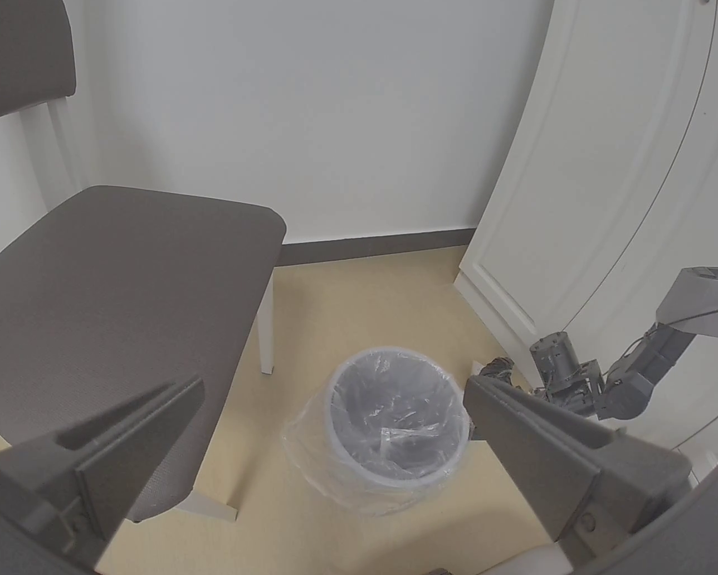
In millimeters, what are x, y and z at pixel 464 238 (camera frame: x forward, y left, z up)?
(1213, -464, 205)

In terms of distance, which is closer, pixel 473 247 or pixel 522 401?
pixel 522 401

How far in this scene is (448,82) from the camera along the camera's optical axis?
0.68 meters

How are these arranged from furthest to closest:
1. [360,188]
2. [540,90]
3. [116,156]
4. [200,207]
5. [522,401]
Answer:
[360,188] → [540,90] → [116,156] → [200,207] → [522,401]

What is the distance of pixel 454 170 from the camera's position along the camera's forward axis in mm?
933

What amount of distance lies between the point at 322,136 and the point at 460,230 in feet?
2.40

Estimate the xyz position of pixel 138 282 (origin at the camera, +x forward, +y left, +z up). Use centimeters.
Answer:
(24.6, 22.4, -0.3)

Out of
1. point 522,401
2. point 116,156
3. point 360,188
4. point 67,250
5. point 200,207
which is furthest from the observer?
point 360,188

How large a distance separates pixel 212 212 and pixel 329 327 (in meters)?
0.52

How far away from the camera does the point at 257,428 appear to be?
57.9cm

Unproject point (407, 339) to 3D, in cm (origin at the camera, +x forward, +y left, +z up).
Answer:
(84.0, -14.1, -15.2)

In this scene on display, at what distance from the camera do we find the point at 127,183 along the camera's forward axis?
22.07 inches

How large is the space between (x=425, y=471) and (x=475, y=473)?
0.31 metres

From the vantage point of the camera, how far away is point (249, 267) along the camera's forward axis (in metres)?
0.31

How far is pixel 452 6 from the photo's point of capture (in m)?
0.52

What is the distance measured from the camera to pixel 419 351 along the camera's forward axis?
32.18 inches

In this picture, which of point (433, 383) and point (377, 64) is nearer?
point (433, 383)

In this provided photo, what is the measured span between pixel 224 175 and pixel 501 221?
2.593 feet

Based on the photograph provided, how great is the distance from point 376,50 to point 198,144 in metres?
0.50

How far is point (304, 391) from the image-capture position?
0.67 m

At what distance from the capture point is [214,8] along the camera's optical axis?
1.218ft

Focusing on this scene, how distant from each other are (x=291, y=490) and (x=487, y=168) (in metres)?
1.15

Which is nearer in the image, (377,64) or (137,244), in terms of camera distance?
(137,244)
